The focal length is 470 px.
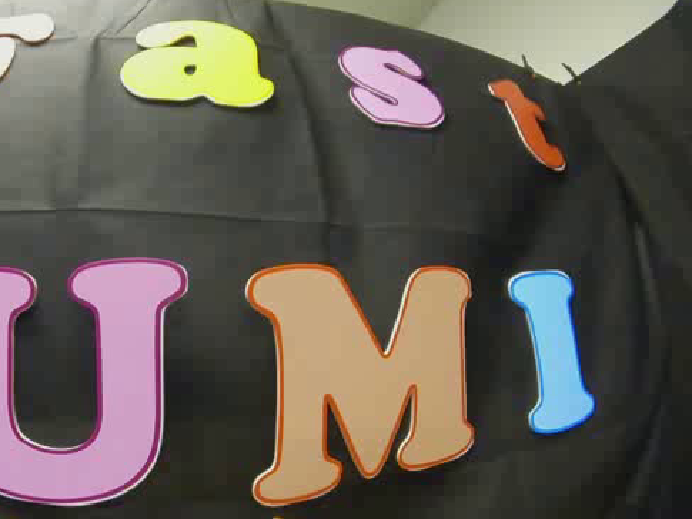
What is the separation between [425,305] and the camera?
0.551 meters

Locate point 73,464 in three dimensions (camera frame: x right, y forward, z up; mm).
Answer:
(-250, 340, -228)

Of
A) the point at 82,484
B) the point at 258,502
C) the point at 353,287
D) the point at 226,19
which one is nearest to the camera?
the point at 82,484

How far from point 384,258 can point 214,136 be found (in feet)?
0.908

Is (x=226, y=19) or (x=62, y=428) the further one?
(x=226, y=19)

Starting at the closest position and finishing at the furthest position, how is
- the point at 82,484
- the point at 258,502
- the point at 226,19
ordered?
the point at 82,484
the point at 258,502
the point at 226,19

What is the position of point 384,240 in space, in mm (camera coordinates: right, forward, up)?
(49, 570, 27)

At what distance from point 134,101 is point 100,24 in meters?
0.234

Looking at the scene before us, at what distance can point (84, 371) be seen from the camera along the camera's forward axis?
372 millimetres

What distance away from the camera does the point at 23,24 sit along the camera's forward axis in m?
0.529

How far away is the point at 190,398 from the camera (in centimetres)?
40.4

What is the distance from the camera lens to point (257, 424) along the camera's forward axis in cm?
42.5

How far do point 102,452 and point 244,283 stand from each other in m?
0.248

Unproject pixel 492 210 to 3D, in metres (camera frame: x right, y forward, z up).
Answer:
(0.234, 0.683, 0.089)

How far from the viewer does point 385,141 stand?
2.205 feet

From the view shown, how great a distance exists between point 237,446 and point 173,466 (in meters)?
0.069

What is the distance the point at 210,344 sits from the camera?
0.427 meters

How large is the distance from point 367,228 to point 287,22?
1.708ft

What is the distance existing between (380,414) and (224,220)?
30.0cm

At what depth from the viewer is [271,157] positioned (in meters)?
0.580

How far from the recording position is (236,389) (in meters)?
0.425

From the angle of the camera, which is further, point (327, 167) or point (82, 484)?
point (327, 167)

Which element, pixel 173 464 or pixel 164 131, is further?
pixel 164 131
